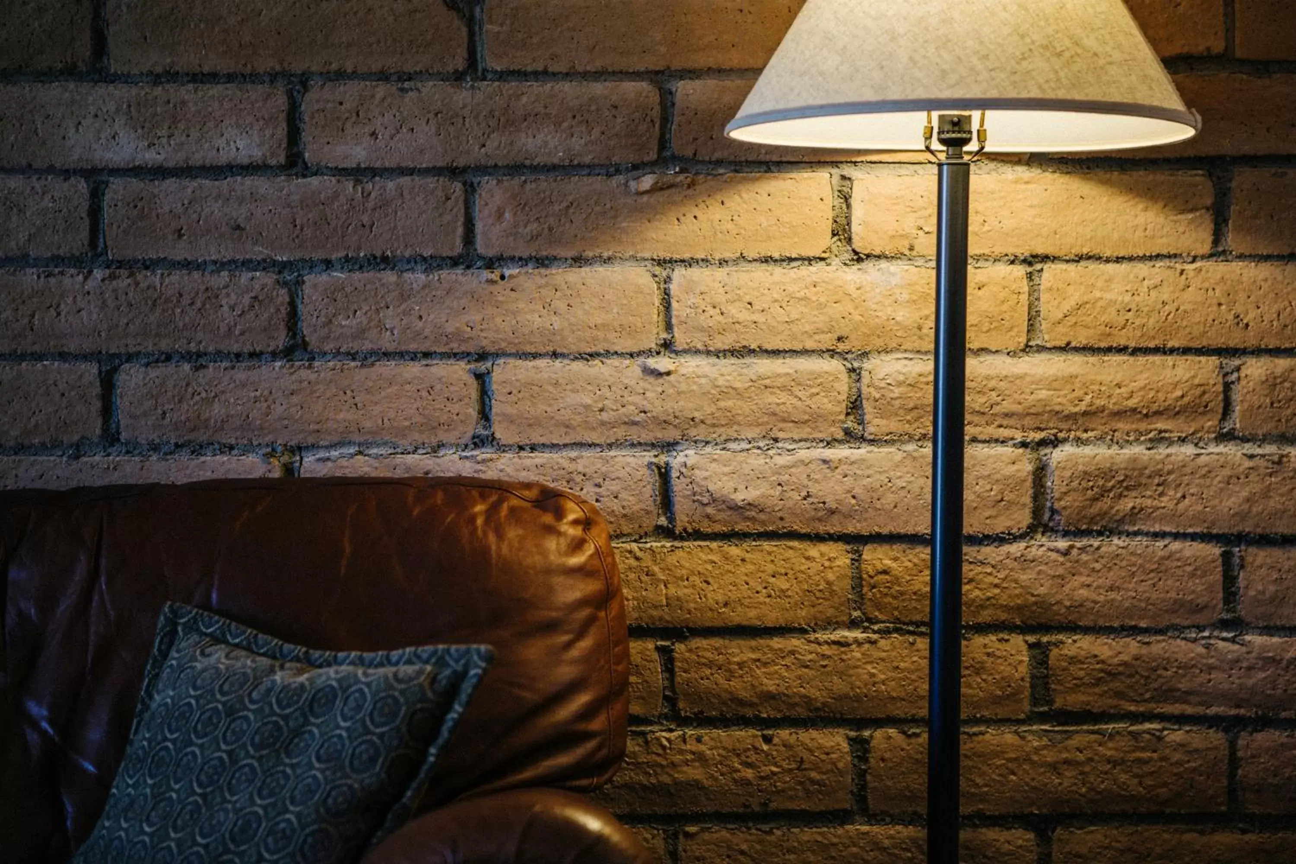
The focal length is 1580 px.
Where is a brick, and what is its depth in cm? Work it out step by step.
Position in the image: (1043, 213)
Edges: (854, 215), (1212, 213)
Size in the image = √((1212 − 854)² + (215 − 213)²) = 358 px
Real size ≈ 39.5 cm
Depth = focal length × real size ÷ size in the image = 1580 × 39.5 ÷ 358 = 174.3 cm
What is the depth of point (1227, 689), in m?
1.774
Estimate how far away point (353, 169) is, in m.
1.772
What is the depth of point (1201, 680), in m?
1.774
